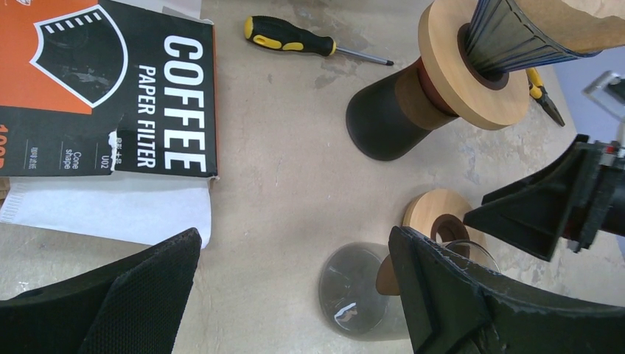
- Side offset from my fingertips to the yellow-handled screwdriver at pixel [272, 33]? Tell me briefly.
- 3.6 cm left, approximately.
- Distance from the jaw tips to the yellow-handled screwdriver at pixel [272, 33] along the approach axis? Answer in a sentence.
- The yellow-handled screwdriver at pixel [272, 33] is 23.6 cm ahead.
